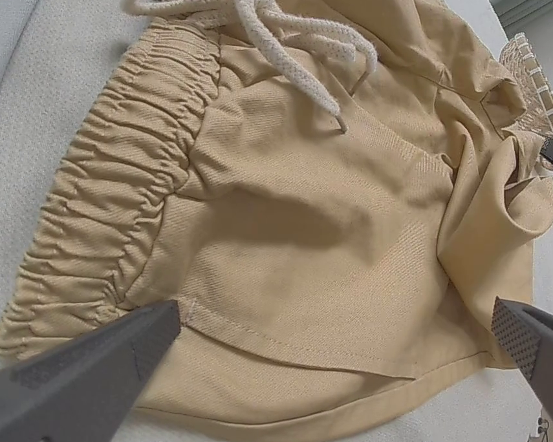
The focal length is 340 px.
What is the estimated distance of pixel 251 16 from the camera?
105 mm

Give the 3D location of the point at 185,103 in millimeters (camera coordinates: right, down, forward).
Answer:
(-29, -35, 98)

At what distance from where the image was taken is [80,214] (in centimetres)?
8.6

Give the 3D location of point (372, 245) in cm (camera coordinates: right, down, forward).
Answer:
(4.8, 1.4, 16.8)

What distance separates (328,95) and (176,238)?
0.09 metres

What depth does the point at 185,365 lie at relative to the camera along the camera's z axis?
4.37 inches

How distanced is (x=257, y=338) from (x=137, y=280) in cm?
5.1

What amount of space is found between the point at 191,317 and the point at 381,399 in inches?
4.26

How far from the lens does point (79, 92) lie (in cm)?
10.6

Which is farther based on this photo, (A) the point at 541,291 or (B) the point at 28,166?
(A) the point at 541,291

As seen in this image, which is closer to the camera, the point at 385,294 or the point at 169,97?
the point at 169,97

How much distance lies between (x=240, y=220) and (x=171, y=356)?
0.05 meters

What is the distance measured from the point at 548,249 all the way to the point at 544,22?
181.5 cm

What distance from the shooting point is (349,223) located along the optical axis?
152 mm

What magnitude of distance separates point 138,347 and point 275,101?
0.09 m

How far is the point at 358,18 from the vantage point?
0.526 feet

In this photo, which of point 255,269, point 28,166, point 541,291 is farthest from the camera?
point 541,291

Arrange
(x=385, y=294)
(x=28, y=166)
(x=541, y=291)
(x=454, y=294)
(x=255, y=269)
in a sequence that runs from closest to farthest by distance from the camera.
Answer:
(x=28, y=166), (x=255, y=269), (x=385, y=294), (x=454, y=294), (x=541, y=291)

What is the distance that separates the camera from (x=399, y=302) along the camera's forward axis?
170 millimetres

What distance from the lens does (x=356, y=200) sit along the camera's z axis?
154mm

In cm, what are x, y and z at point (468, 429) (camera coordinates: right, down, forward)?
(12.7, 15.6, 20.2)

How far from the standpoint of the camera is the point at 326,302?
14.7 cm

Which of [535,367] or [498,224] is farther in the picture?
[498,224]
